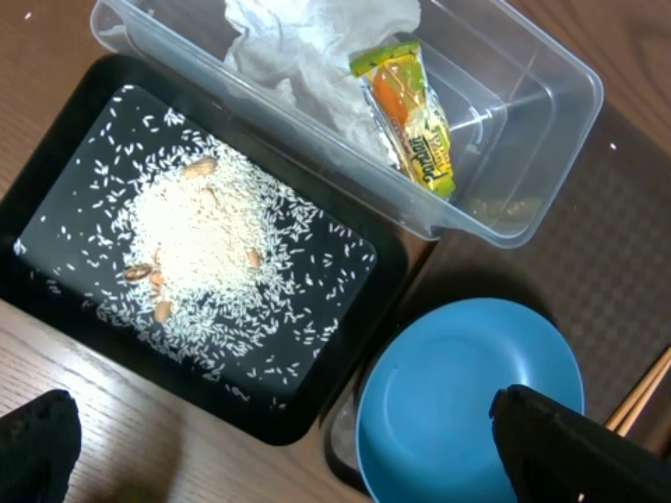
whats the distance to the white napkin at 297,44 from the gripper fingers Approximately 30.5cm.
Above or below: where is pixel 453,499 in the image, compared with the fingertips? Below.
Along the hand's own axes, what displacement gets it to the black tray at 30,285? Left: 19.1cm, then down: 10.0cm, then forward: 22.3cm.
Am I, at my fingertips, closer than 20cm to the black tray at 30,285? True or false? false
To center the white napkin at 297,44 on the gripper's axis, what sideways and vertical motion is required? Right: 1.0cm, then up: 6.4cm.
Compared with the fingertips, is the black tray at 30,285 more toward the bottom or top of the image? Top.
